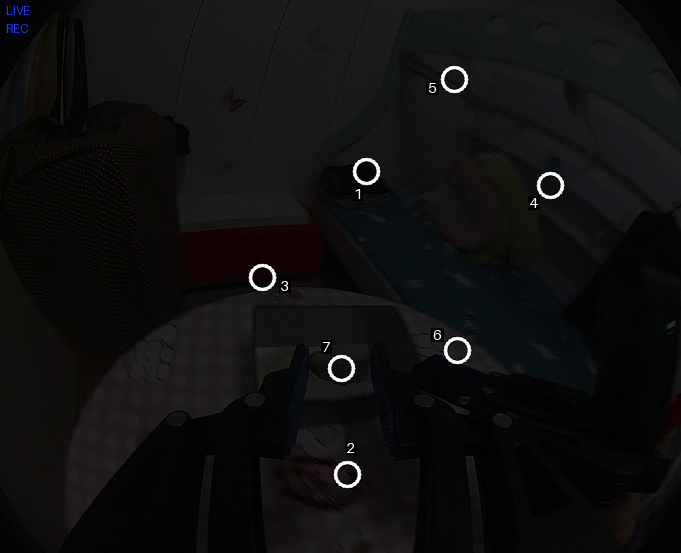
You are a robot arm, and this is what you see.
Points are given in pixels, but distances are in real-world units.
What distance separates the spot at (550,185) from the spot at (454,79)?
92.3 cm
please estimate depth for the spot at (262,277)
129.9 cm
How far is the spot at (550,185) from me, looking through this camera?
117.2 cm
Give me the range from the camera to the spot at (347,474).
19.0 cm
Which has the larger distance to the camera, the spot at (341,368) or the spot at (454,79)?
The spot at (454,79)
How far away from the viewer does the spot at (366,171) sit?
133.4 cm
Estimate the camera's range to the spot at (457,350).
34.1 cm
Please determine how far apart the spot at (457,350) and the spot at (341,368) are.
27.4 cm
